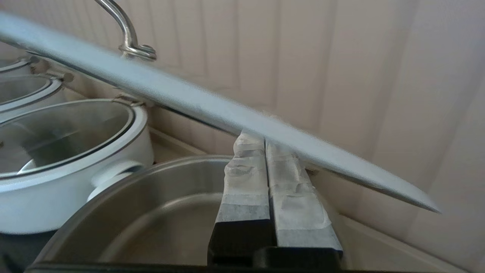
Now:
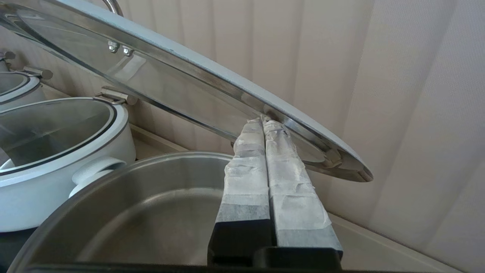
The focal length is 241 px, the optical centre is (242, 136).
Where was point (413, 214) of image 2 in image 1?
[460, 228]
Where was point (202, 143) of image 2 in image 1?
[221, 147]
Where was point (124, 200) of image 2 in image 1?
[143, 205]
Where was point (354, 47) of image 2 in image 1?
[394, 43]
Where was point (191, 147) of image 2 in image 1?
[209, 151]
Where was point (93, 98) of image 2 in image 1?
[112, 100]
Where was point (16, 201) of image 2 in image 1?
[36, 203]
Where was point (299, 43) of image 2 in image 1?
[332, 40]
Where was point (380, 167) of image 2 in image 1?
[421, 174]
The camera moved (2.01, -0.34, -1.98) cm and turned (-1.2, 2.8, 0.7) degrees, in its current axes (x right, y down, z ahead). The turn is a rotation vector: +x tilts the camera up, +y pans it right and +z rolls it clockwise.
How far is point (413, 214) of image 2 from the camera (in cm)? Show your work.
In image 1: (460, 228)
Lens distortion: too large to triangulate
Estimated depth ≈ 33.5 cm
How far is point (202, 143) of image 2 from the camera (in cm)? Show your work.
In image 1: (221, 147)
Lens distortion: small
Corrected for the turn = (221, 147) rotated by (1.2, -2.8, -0.7) degrees = (209, 142)
Parallax in x = 209 - 202 = 7 px, too small to triangulate
Estimated depth ≈ 54.4 cm
